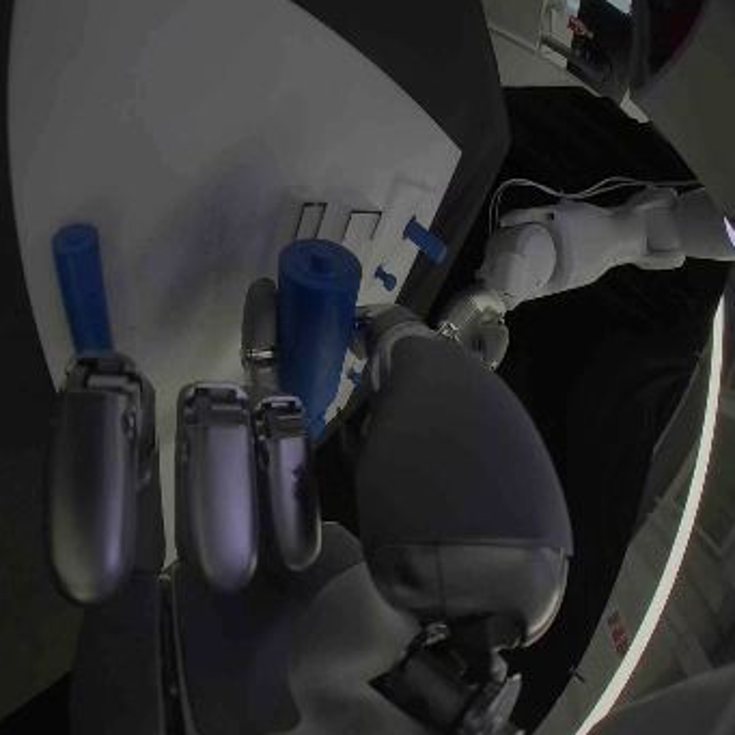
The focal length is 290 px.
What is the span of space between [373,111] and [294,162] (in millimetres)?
64

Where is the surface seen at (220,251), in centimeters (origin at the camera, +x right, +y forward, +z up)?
(-6.3, 11.1, 4.1)

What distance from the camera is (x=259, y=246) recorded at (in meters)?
0.13

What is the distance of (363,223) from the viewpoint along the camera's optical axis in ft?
0.56

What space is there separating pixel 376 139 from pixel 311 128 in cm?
6.1

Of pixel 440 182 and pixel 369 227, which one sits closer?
pixel 369 227

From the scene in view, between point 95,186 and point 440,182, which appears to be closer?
point 95,186

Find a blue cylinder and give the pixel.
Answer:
(317, 326)

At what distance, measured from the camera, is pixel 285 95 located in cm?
9.5

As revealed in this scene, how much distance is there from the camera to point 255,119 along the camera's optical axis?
90mm

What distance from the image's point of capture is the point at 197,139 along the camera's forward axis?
0.07 meters

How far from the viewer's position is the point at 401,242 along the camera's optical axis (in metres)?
0.29

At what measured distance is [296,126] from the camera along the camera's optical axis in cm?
10.8

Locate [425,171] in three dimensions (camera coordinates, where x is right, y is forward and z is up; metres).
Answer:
(0.060, 0.253, 0.148)

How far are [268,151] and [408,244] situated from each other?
225mm

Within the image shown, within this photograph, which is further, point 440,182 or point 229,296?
point 440,182

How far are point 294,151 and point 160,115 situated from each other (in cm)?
6.5

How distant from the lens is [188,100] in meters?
0.07
